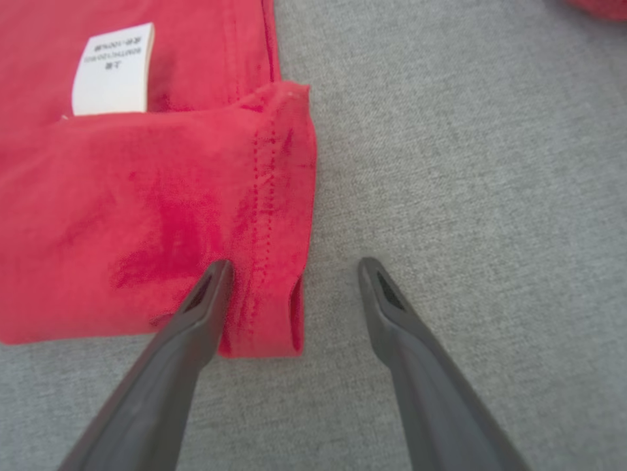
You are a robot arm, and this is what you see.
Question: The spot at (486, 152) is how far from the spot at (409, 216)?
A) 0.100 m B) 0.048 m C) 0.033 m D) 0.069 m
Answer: C

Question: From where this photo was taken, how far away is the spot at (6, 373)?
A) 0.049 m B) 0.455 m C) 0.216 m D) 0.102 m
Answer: D

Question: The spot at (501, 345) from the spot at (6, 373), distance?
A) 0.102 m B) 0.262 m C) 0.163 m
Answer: C

